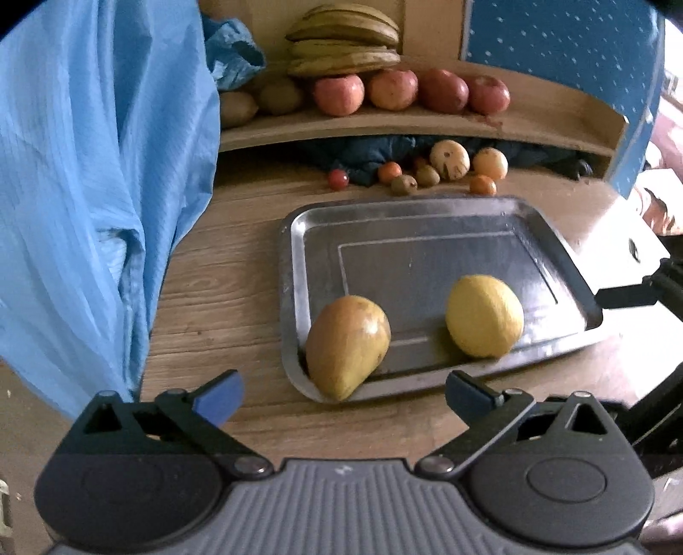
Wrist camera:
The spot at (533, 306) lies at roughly twenty-five centimetres from the camera.
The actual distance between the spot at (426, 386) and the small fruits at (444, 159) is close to twenty-eight centimetres.
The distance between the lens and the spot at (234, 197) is thirty-six centimetres.
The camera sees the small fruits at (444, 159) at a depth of thirty-five centimetres.
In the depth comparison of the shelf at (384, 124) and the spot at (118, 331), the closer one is the spot at (118, 331).
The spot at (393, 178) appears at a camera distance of thirty-four centimetres.
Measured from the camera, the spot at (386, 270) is twenty-eight centimetres away.
